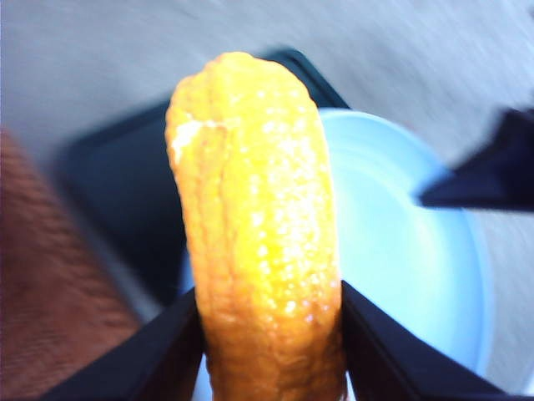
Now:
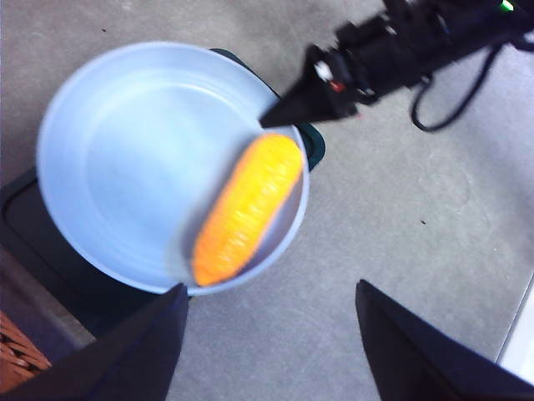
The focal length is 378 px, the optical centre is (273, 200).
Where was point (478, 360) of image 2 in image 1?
on the gripper
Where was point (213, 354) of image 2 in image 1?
hidden
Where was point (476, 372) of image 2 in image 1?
on the gripper
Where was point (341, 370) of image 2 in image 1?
hidden
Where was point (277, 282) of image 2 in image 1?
hidden
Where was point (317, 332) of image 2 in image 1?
hidden
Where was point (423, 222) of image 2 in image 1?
hidden
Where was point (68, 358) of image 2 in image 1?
on the gripper
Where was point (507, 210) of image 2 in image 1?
out of view
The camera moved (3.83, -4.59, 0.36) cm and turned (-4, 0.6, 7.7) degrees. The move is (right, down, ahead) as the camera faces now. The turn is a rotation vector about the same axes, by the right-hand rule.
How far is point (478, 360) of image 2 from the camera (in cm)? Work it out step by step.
In image 1: it moves with the camera, so can't triangulate
Estimated depth ≈ 7.6 cm
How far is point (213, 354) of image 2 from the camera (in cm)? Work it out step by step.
In image 1: hidden, so can't triangulate
Estimated depth ≈ 30.2 cm
